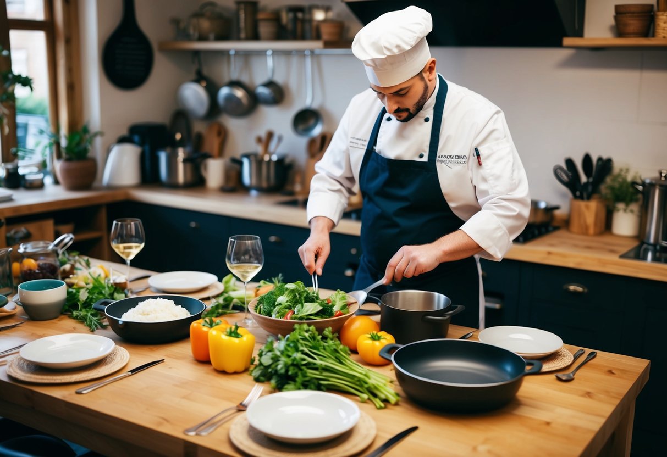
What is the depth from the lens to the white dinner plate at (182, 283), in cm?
213.7
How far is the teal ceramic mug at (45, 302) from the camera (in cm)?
187.5
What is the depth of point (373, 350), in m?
1.556
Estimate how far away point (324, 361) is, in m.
1.423
